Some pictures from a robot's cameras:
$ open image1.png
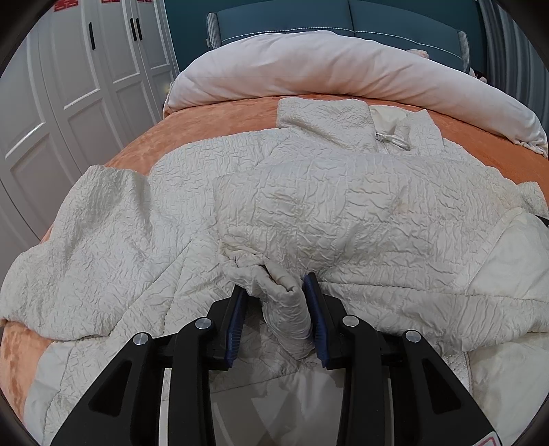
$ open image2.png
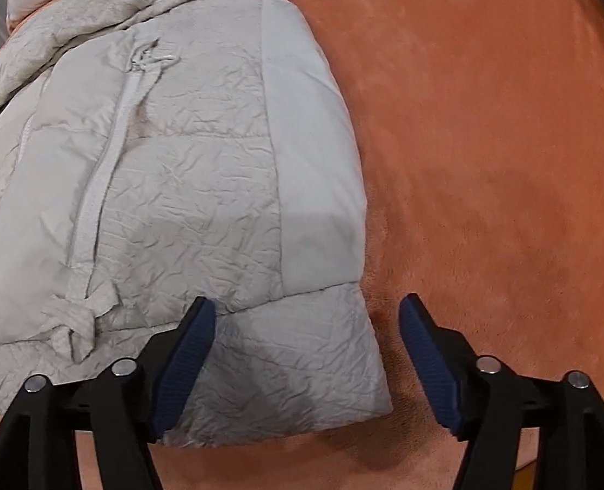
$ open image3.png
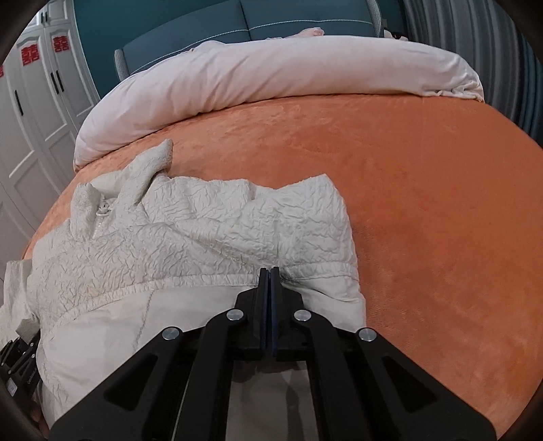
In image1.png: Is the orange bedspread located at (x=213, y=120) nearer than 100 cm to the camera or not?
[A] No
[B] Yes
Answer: [B]
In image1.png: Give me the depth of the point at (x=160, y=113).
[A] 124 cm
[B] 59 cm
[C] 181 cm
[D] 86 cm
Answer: [A]
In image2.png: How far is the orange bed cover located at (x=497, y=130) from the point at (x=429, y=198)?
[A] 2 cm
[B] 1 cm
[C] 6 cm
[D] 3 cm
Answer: [C]
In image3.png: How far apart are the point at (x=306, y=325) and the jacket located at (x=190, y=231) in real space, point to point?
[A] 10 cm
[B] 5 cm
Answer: [A]
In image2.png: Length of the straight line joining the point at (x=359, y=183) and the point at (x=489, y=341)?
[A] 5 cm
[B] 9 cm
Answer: [B]
